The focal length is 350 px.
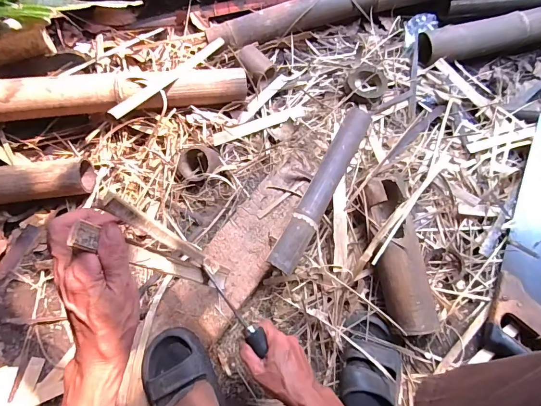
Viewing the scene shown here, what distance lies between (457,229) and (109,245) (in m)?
0.644

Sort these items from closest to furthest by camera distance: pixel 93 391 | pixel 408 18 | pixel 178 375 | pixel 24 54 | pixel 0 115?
pixel 93 391 < pixel 178 375 < pixel 0 115 < pixel 24 54 < pixel 408 18

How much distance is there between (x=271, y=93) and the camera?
0.829m

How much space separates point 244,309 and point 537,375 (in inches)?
17.62

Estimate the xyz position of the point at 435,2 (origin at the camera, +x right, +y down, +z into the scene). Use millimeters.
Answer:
(409, -498, 862)

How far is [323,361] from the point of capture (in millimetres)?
647

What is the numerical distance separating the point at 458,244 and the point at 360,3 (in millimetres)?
617

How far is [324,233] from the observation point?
67.9cm

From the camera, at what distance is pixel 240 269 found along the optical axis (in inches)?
25.71

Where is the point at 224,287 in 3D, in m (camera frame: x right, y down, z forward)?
(-0.083, 0.153, 0.643)

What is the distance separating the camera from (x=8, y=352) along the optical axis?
0.671 meters

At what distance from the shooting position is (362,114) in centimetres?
75.7

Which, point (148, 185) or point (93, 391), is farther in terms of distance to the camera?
point (148, 185)

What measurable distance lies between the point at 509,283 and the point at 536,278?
2.08 inches

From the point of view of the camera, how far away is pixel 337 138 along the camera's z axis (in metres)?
0.725

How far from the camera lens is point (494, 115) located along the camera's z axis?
2.483ft

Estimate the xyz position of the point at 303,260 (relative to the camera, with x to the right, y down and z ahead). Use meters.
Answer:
(0.064, 0.109, 0.671)

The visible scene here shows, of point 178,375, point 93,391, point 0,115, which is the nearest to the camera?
point 93,391

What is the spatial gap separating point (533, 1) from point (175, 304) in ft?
3.527

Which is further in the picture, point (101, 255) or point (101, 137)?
point (101, 137)

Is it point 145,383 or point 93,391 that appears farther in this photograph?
point 145,383

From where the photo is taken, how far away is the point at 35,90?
699mm
